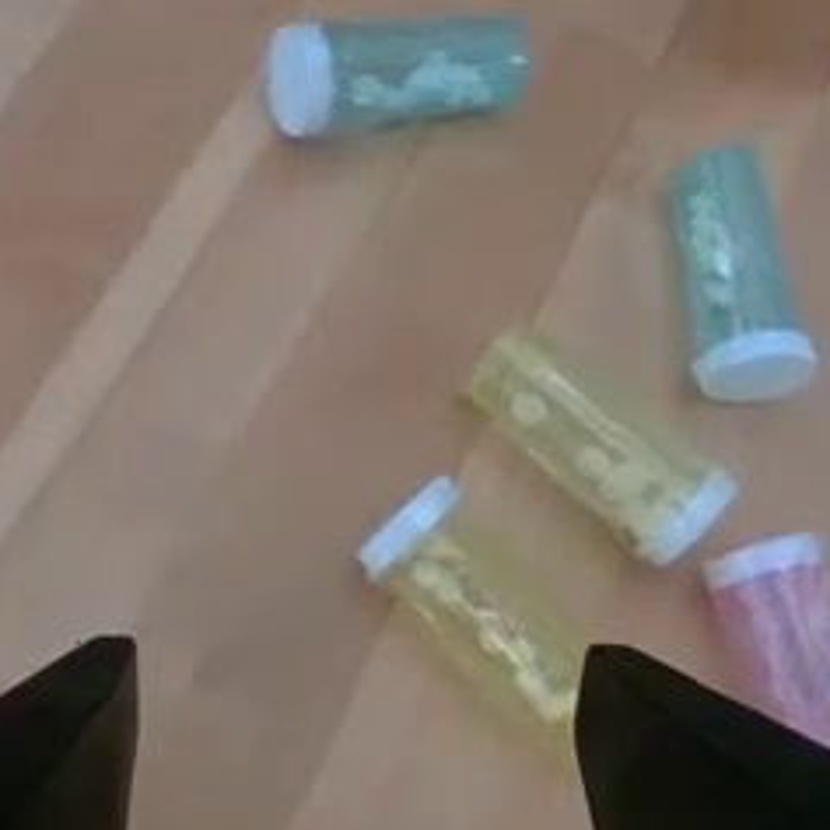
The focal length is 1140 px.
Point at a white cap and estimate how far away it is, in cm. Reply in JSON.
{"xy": [432, 506], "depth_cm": 23.7}
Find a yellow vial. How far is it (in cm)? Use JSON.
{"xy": [611, 453], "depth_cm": 25.4}
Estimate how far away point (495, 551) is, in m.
0.251
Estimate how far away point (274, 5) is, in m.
0.298
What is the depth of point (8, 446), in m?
0.250
